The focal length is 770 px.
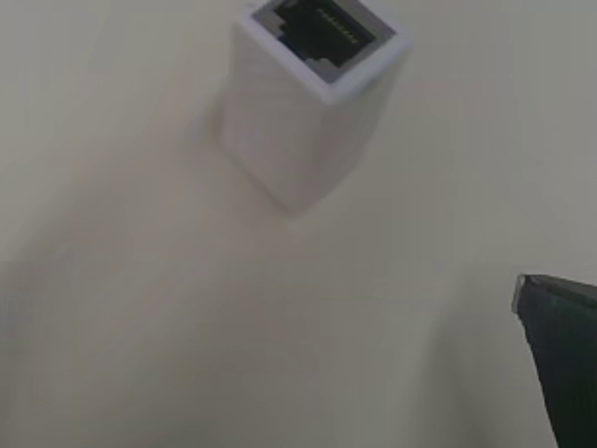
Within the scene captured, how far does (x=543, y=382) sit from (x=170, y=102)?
0.248 ft

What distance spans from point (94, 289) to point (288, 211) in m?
0.035

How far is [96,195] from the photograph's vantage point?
12.5cm

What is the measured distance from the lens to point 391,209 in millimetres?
132

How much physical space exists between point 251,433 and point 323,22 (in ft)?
0.197

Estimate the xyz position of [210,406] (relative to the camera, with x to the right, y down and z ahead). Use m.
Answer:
(-0.013, 0.027, 0.114)

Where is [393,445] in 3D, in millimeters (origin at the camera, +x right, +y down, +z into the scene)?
(14, 33, 115)

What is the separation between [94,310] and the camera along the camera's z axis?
0.383 feet

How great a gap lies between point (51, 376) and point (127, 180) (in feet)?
0.116

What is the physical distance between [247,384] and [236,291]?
15 mm

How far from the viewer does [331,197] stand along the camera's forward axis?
13.1 cm

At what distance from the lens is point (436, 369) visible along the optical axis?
0.397ft

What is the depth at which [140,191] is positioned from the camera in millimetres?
127

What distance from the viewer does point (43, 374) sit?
11.0 cm

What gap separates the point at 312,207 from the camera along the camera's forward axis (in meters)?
0.130

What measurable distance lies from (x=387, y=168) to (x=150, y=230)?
1.65 inches

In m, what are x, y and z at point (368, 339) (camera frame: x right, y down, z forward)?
(0.011, 0.018, 0.122)

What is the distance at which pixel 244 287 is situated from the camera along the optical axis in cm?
12.3
